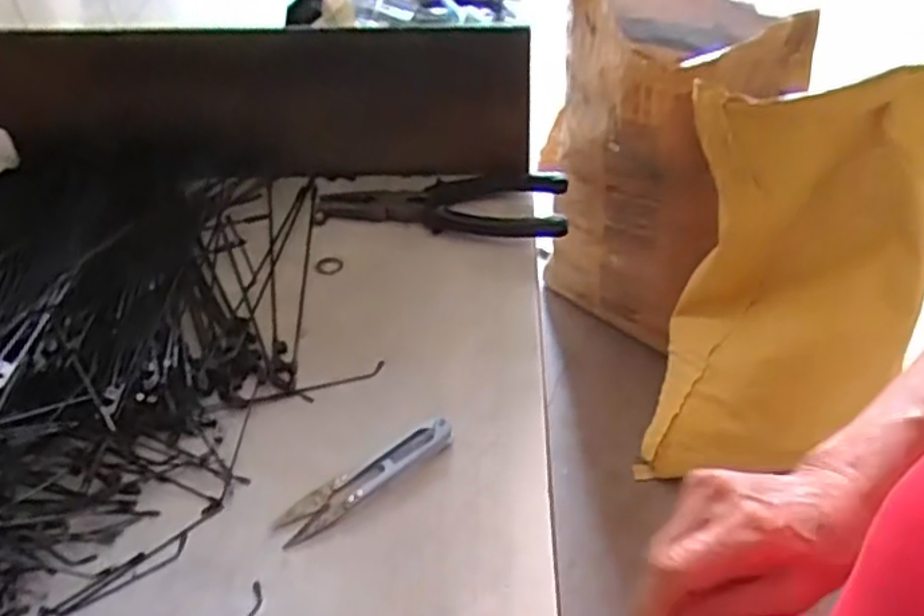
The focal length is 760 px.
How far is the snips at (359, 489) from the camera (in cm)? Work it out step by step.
Edge pixels: (276, 530), (448, 422)
Physical span ≈ 10.5 cm
Span in the image = √((448 - 276)² + (530 - 422)²) = 203 px
Distance = focal length × physical span / span in the image = 760 × 10.5 / 203 = 39.3 cm
